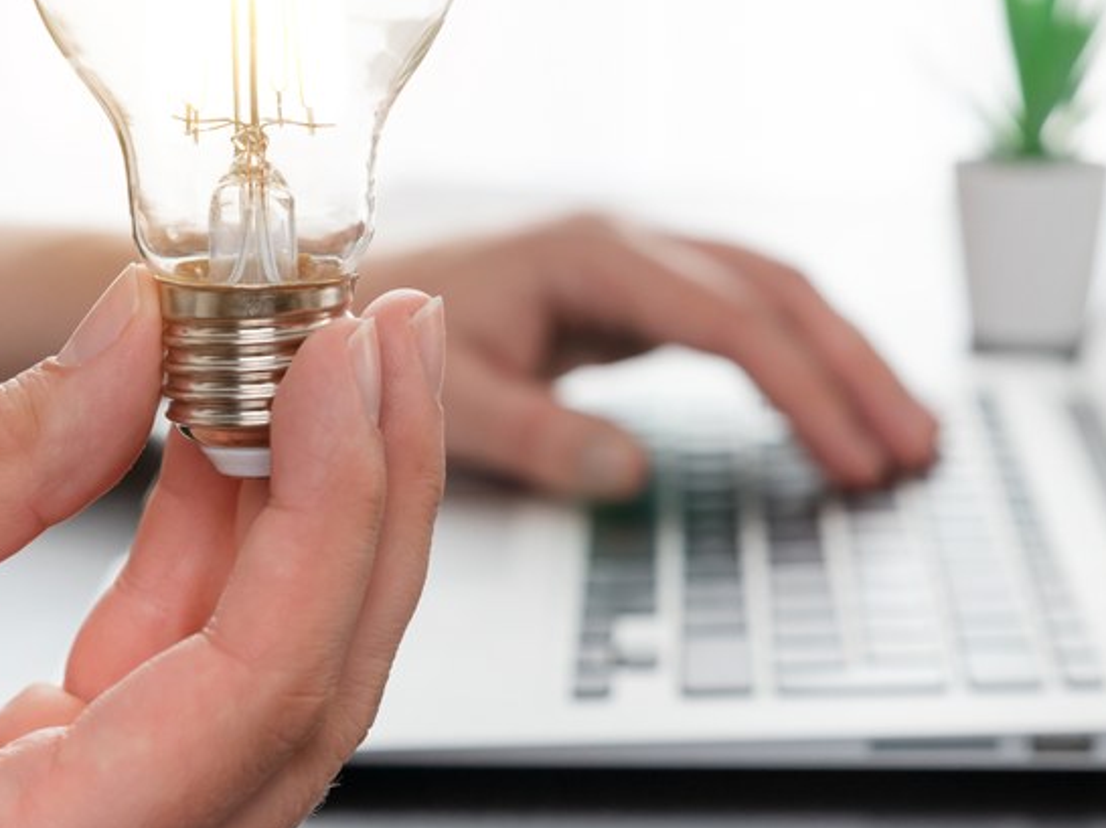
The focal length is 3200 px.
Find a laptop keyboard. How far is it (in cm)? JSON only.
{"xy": [829, 582], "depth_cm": 74.3}
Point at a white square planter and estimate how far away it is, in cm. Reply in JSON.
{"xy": [1030, 247], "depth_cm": 102.8}
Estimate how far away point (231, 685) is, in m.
0.53
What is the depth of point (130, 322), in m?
0.54
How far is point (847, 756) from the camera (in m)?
0.65
